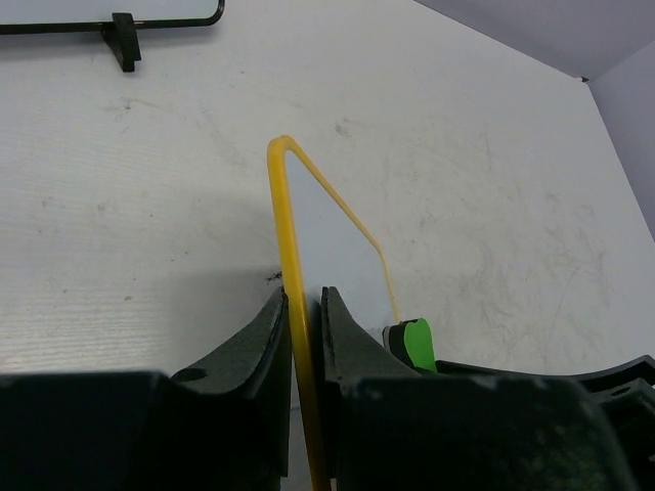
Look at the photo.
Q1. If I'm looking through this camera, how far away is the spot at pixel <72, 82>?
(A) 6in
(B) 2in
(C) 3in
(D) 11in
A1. D

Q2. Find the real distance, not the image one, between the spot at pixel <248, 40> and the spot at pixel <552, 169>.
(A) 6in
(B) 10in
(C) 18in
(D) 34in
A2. C

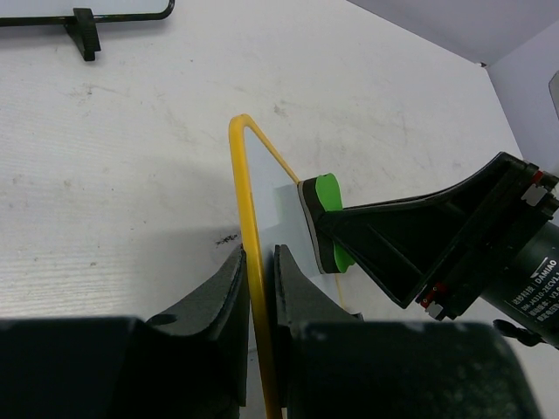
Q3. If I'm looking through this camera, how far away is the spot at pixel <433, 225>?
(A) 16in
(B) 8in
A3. B

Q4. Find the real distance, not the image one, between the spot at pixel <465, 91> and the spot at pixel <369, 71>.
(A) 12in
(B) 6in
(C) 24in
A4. A

